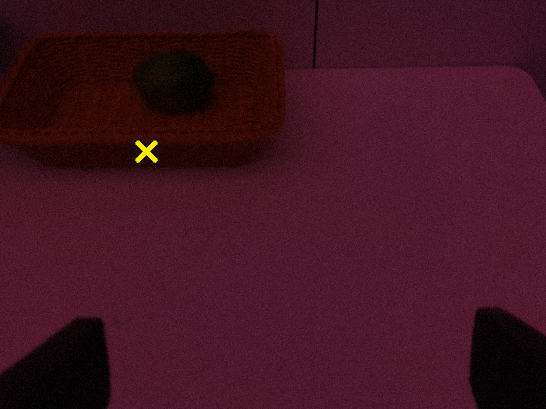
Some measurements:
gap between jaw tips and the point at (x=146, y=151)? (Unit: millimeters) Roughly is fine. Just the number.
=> 434
